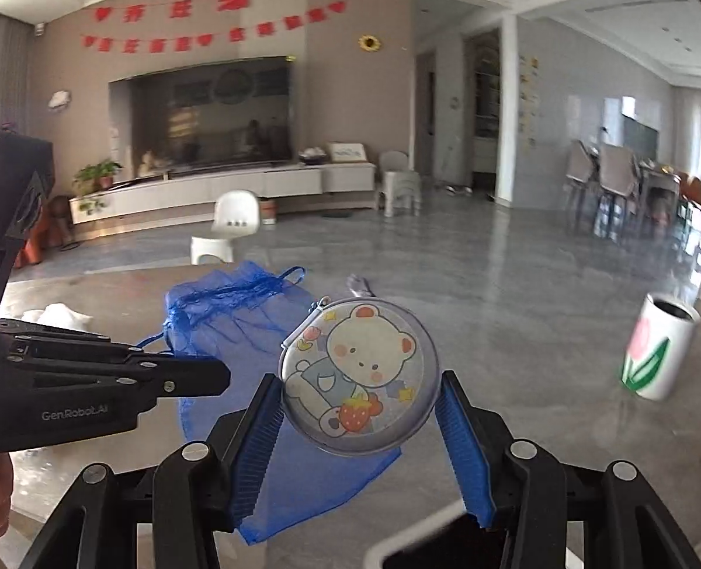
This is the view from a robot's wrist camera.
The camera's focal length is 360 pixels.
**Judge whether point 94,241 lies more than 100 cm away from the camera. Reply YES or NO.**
YES

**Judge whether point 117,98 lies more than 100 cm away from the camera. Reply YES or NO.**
YES

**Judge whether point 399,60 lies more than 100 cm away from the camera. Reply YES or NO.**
YES

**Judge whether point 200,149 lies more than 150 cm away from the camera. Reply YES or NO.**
YES

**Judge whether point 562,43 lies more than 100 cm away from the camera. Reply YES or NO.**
YES

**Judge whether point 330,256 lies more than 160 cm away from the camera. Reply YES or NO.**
YES

